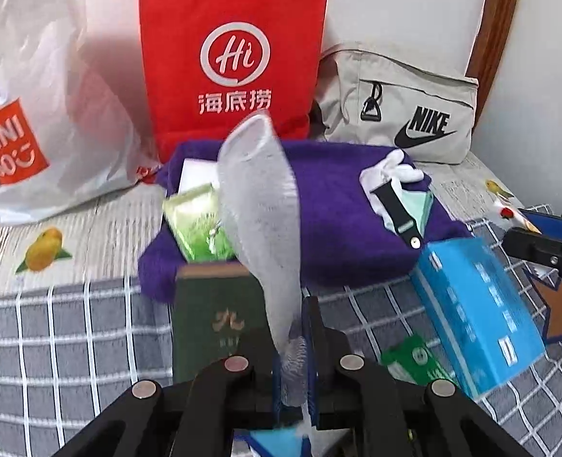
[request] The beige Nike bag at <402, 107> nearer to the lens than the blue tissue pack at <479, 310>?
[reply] no
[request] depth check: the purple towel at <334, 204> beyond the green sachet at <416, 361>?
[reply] yes
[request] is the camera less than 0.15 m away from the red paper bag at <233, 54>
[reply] no
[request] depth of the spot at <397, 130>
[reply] 424 mm
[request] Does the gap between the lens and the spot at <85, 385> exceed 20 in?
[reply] no
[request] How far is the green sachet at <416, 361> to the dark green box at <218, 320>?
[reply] 183 mm
